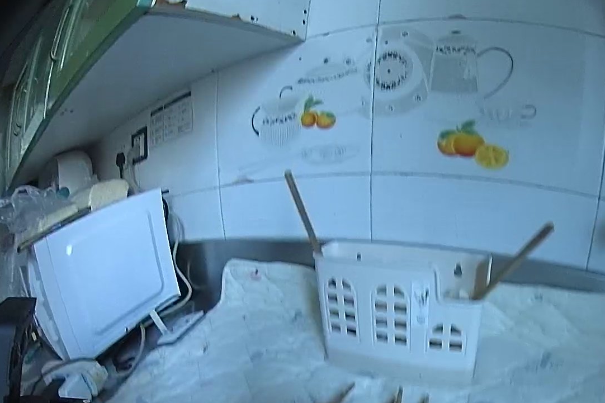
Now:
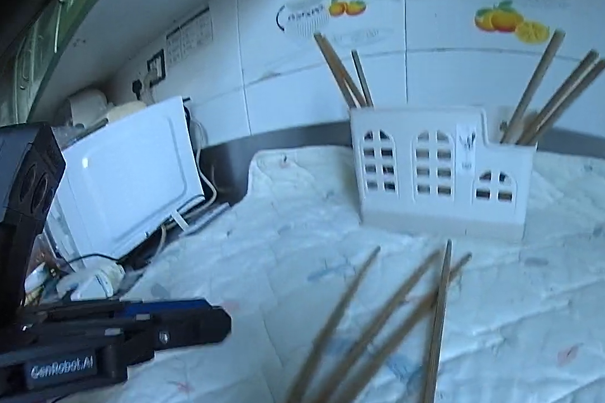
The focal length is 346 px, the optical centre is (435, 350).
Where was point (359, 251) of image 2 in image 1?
[325, 394]
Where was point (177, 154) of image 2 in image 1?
[155, 250]
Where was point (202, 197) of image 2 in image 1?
[179, 296]
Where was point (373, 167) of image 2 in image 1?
[337, 312]
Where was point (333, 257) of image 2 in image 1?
[302, 398]
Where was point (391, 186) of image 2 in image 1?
[352, 331]
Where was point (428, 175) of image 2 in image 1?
[386, 325]
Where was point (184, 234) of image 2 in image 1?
[163, 342]
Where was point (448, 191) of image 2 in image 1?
[404, 341]
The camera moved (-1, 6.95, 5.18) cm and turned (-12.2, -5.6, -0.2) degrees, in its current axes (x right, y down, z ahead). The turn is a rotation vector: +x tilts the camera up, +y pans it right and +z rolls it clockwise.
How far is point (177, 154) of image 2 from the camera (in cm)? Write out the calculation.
Same point in image 1: (155, 250)
Lens distortion: too large to triangulate
Estimated depth ≈ 43.2 cm
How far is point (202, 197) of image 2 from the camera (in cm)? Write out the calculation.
Same point in image 1: (179, 296)
Lens distortion: too large to triangulate
Estimated depth ≈ 53.4 cm
